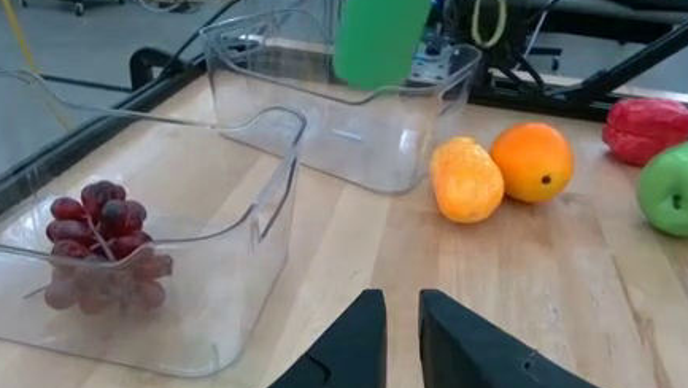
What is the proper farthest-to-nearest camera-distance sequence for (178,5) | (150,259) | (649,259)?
(178,5) > (649,259) > (150,259)

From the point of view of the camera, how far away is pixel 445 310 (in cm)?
9.3

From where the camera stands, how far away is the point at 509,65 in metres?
0.693

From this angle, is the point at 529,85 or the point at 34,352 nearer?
the point at 34,352

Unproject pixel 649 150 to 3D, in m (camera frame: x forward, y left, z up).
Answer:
(0.533, -0.320, 0.046)

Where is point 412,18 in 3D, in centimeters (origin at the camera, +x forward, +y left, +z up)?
(43.2, -5.7, 14.5)

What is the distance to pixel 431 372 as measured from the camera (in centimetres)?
9.4

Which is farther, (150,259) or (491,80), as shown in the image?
(491,80)

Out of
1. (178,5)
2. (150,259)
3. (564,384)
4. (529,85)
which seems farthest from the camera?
(178,5)

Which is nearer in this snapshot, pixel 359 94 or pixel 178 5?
pixel 359 94

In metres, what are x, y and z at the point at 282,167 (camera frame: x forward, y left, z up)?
(0.314, 0.037, 0.016)

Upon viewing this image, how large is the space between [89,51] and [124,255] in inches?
129.55

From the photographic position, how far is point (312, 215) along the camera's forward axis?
17.25 inches

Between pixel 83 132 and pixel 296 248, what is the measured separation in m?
0.258

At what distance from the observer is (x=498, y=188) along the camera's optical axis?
427 millimetres

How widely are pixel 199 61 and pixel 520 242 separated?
0.465m

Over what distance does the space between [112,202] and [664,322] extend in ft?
1.246

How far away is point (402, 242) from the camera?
1.358 feet

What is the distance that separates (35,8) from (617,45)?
411.8 centimetres

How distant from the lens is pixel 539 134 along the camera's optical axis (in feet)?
1.466

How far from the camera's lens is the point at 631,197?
1.626ft

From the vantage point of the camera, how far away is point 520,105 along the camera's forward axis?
66.8cm

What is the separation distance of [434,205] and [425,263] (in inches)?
3.32
